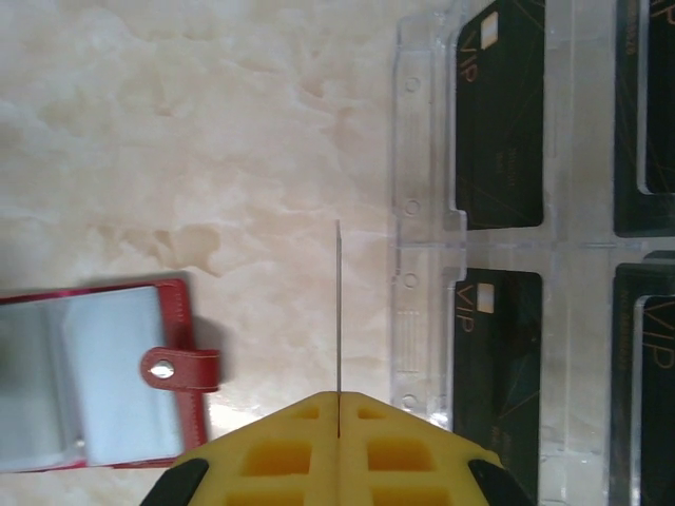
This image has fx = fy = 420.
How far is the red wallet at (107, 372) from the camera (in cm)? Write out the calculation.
Real span ≈ 10.0 cm
Opposite edges: (105, 287), (111, 465)
Span in pixels = sqrt((111 - 105)^2 + (465 - 287)^2) = 178 px
Distance from the camera = focal length * real span / span in pixels = 420 * 10.0 / 178 = 23.6 cm
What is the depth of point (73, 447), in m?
0.239
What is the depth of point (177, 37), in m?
0.229
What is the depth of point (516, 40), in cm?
14.3
